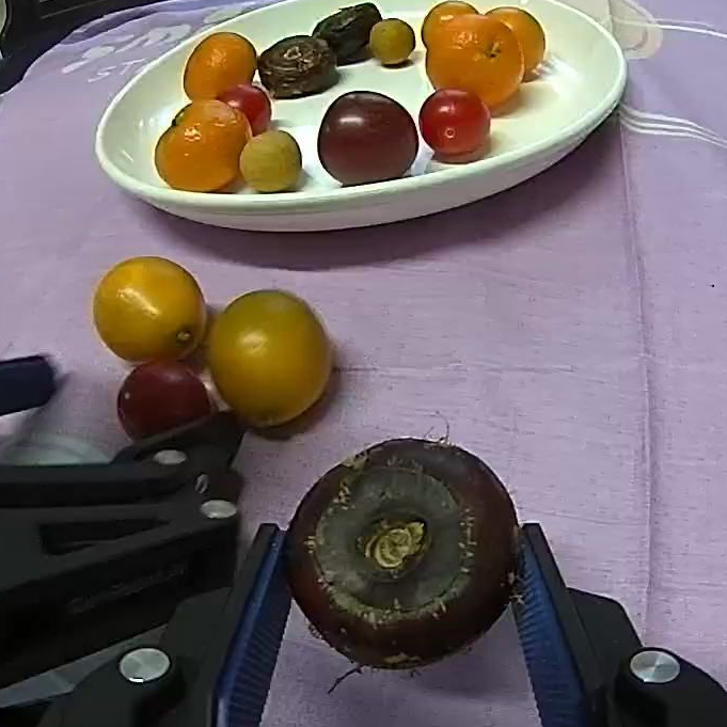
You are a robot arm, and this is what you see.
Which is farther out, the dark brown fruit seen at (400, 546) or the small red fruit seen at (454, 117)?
small red fruit

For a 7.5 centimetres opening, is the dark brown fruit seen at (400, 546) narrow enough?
yep

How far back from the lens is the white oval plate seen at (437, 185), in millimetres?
210

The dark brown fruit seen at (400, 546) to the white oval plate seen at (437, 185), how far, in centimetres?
13.7

